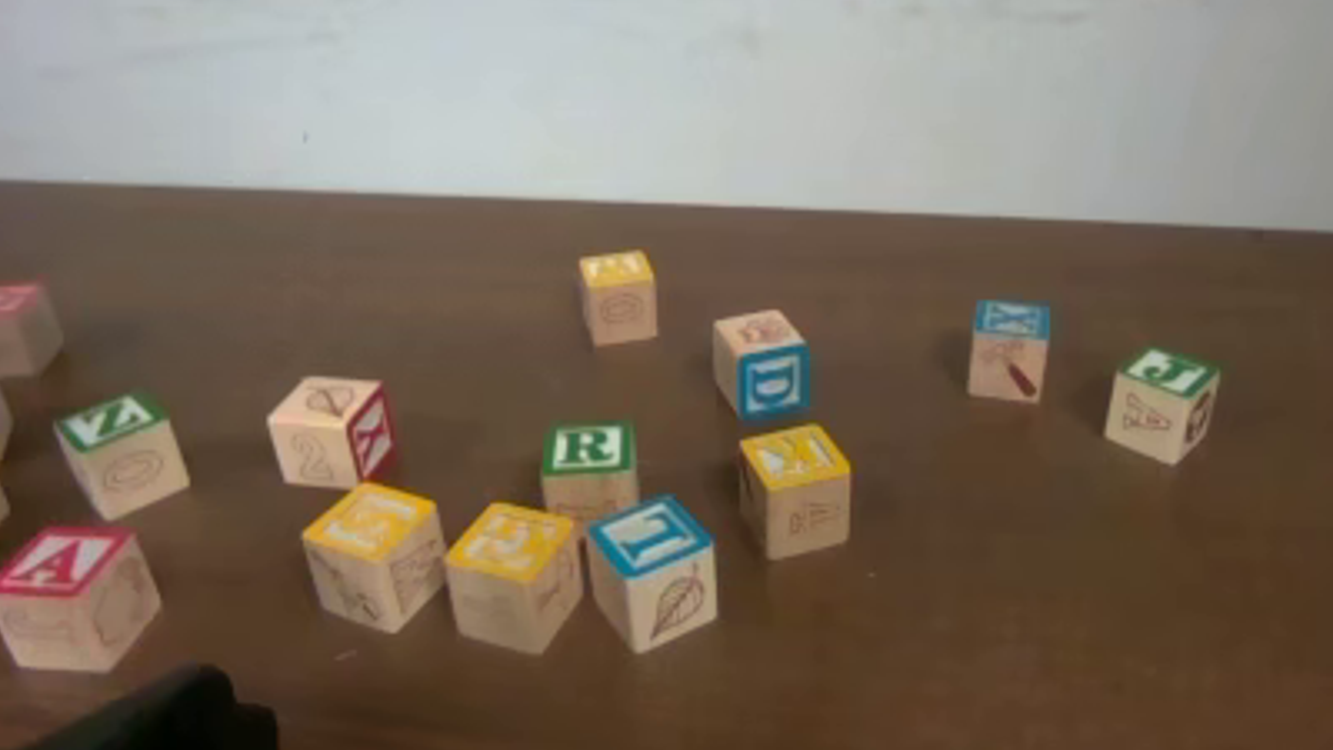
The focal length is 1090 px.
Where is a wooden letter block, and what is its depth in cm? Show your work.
Pixel: (654, 555)
Opposite edges: (631, 512), (678, 633)
Size in the image = sqrt((678 - 631)^2 + (633 - 512)^2) = 130 px
Physical size: about 4.0 cm
Depth = focal length * physical size / size in the image = 1090 * 4.0 / 130 = 33.5 cm
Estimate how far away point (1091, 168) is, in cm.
62.4
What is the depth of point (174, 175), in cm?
67.8
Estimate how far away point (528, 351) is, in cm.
49.9
